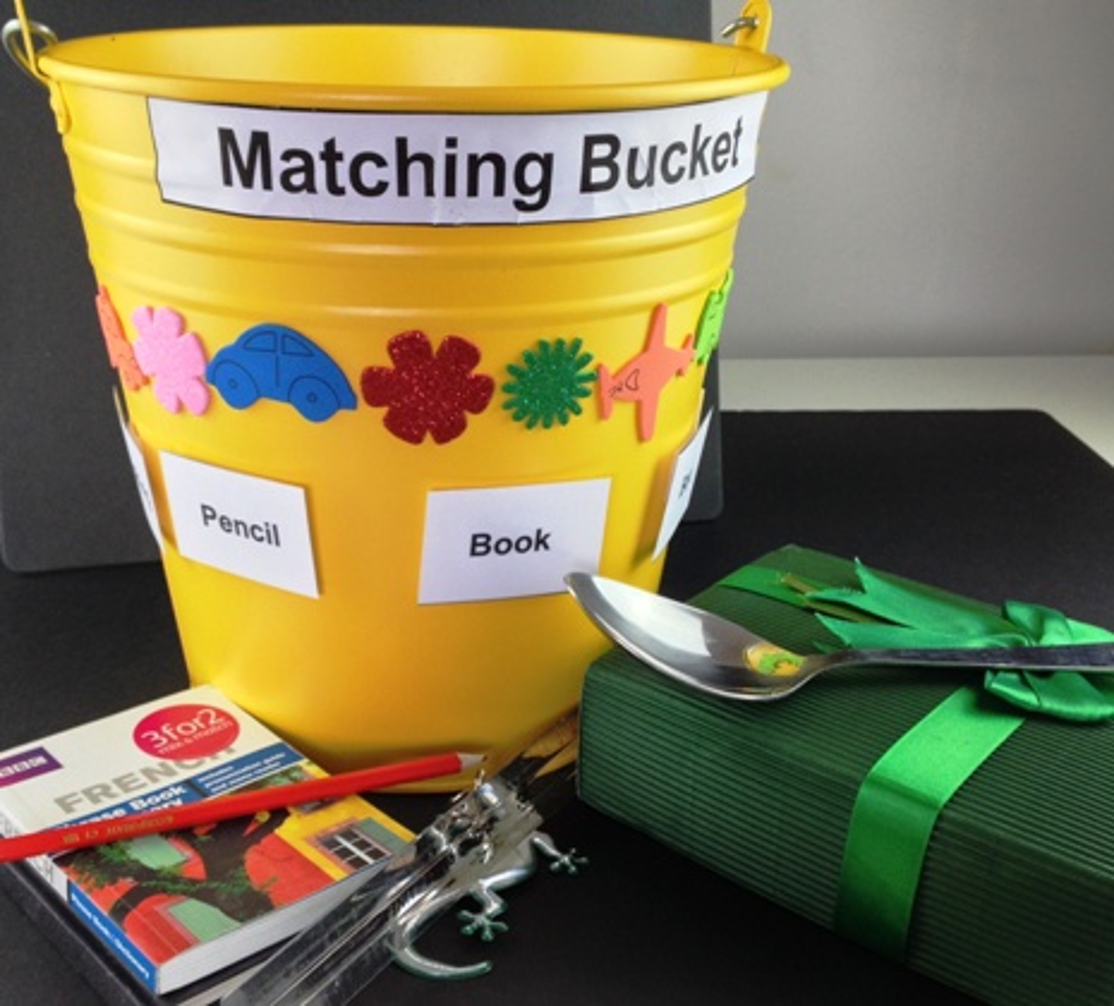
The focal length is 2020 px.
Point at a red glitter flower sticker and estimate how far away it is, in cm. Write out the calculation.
Position in the image: (427, 386)
Endpoints: (362, 391), (494, 384)
Size in the image = sqrt((494 - 362)**2 + (391 - 384)**2) = 132 px
True size ~ 4.9 cm
Depth = focal length * true size / size in the image = 2020 * 4.9 / 132 = 75.0 cm
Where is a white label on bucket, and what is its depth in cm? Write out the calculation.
Position in the image: (451, 164)
Endpoints: (159, 164), (753, 159)
Size in the image = sqrt((753 - 159)**2 + (164 - 159)**2) = 594 px
True size ~ 21.3 cm
Depth = focal length * true size / size in the image = 2020 * 21.3 / 594 = 72.4 cm
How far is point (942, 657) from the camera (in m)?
0.778
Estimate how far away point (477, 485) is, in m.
0.780
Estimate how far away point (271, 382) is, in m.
0.761
